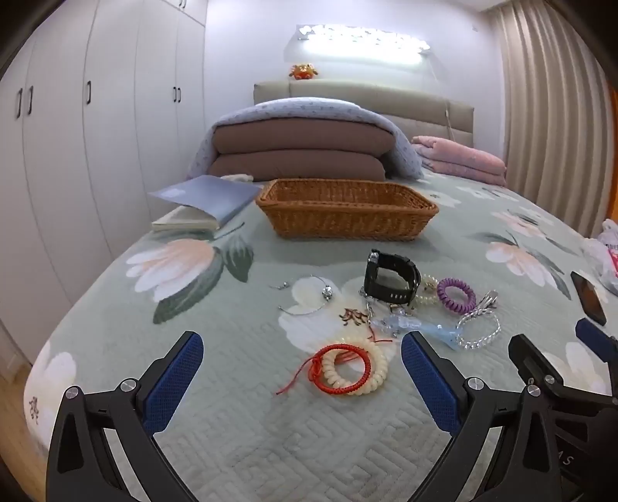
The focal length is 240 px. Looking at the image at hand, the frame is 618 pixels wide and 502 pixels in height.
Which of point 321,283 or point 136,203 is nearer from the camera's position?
point 321,283

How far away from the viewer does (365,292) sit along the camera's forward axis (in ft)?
0.821

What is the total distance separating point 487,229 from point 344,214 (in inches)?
14.82

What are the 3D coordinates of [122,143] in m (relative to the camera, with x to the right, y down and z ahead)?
(-0.956, -0.631, 0.855)

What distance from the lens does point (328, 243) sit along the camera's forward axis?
35.3 cm

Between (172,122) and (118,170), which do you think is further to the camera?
(172,122)

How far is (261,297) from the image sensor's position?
0.249 meters

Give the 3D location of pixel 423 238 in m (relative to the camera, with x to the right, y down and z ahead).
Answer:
(0.203, -0.044, 0.372)

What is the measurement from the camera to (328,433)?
129mm

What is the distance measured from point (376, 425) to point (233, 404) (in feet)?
0.336

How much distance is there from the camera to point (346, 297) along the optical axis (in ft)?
0.820

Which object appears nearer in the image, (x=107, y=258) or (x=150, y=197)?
(x=107, y=258)

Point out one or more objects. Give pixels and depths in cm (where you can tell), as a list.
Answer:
- watch (390, 278): 27.7 cm
- quilted cloth bedspread (232, 444): 11.9 cm
- thin bangle (309, 295)
- cream coil hair tie (357, 365)
- basket (346, 216): 33.3 cm

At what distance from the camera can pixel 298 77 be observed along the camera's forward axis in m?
1.448

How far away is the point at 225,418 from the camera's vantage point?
0.445ft

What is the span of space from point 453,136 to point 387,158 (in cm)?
130.3

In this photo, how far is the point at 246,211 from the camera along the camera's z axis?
48.5cm

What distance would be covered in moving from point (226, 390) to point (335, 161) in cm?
72.8
